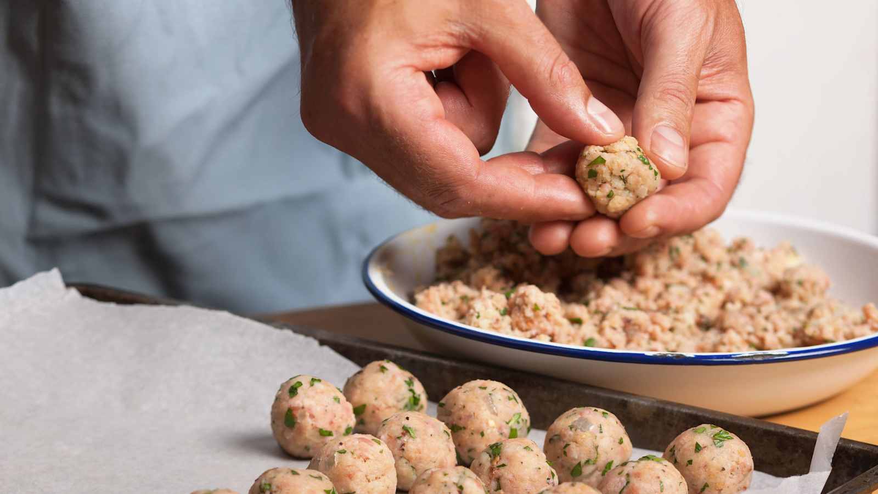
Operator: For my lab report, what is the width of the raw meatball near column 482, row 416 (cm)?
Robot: Approx. 3.1 centimeters.
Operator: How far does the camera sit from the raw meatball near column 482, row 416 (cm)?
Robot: Approx. 48.1 centimeters.
